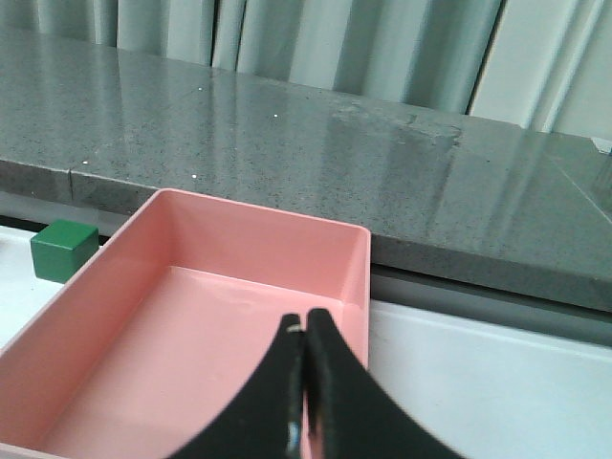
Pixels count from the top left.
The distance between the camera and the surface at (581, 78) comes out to 103 cm.
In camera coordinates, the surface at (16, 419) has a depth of 32 cm.
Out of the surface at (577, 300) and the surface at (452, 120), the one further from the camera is the surface at (452, 120).
